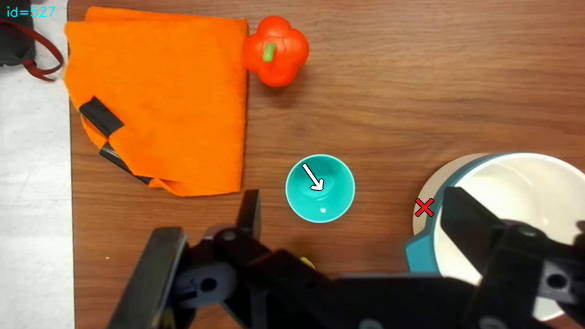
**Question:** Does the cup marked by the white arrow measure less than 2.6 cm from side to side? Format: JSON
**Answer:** {"result": false}

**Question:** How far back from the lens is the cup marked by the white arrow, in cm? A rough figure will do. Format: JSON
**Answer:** {"result_cm": 31}

